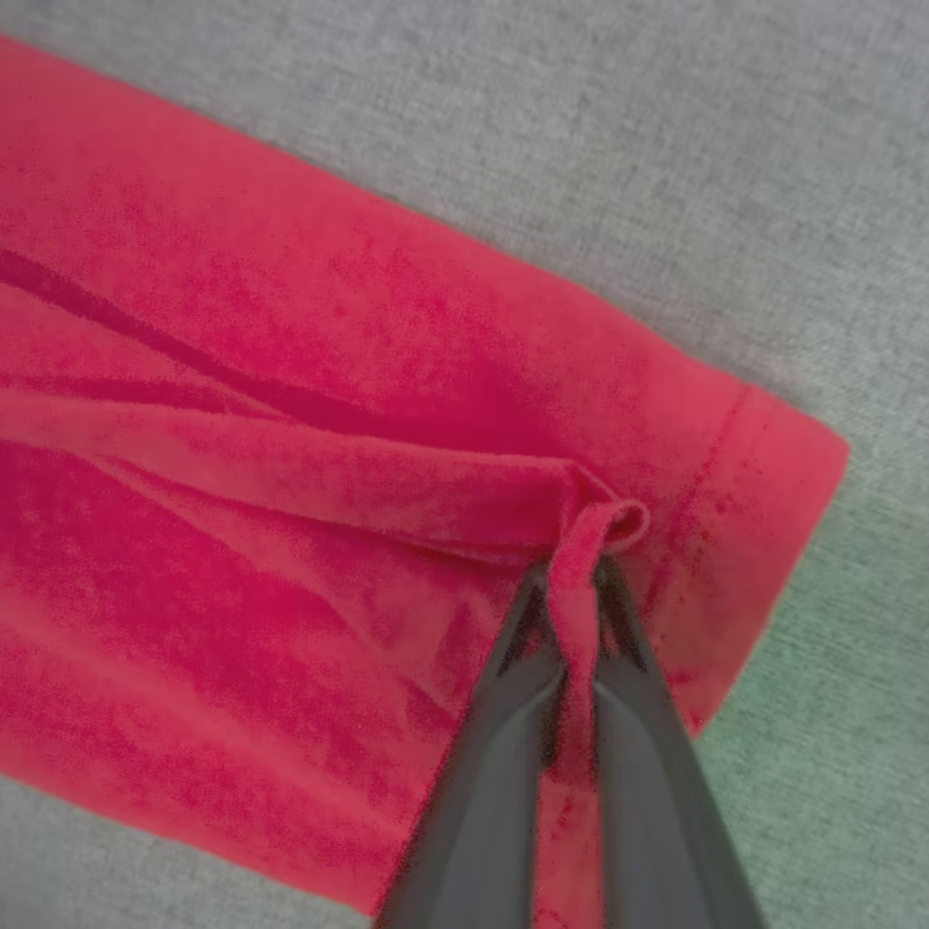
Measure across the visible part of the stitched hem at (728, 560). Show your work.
Physical size ≈ 2.2 cm
Edges: (671, 531), (782, 589)
Apparent size = √((782 - 671)² + (589 - 531)²) = 125 px
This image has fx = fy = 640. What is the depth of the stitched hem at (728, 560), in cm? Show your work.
Depth = focal length × physical size / apparent size = 640 × 2.2 / 125 = 11.3 cm
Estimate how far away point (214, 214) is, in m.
0.107
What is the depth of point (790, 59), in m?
0.111
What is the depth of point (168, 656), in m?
0.112
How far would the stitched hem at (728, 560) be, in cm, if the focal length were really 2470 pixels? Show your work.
Depth = focal length × physical size / apparent size = 2470 × 2.2 / 125 = 43.5 cm
